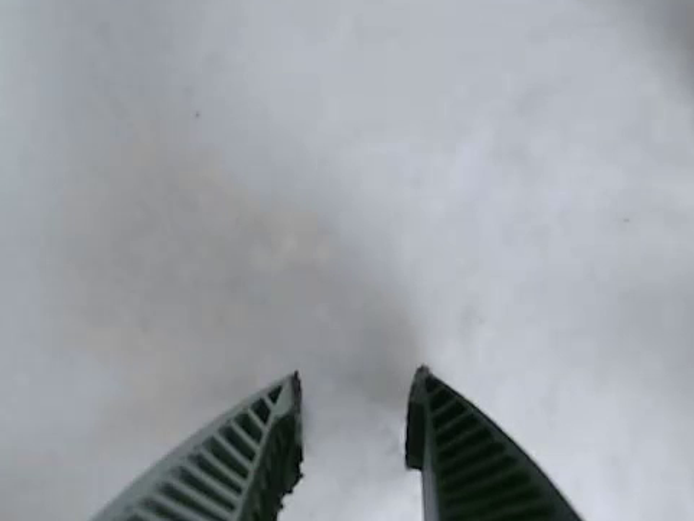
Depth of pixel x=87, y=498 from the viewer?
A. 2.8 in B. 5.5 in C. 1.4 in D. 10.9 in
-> B. 5.5 in
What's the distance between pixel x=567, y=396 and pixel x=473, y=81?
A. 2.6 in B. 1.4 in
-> A. 2.6 in
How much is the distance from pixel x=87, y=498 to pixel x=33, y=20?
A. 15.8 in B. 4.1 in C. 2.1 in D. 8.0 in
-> B. 4.1 in
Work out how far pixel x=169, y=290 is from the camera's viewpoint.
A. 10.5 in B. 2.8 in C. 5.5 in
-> C. 5.5 in
